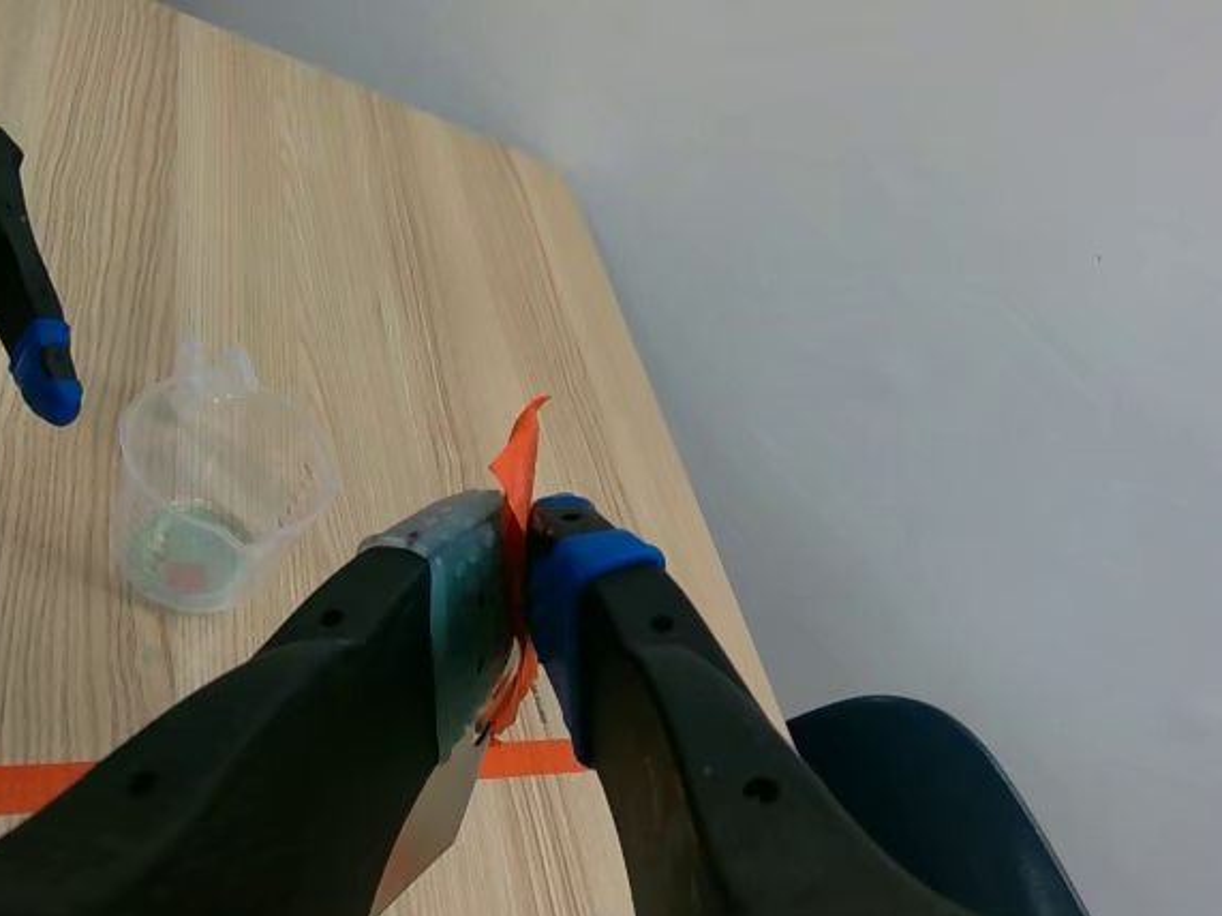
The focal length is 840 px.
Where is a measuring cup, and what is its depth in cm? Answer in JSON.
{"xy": [230, 469], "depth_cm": 44.5}
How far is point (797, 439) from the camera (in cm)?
102.8
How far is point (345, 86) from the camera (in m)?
0.780
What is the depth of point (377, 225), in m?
0.678
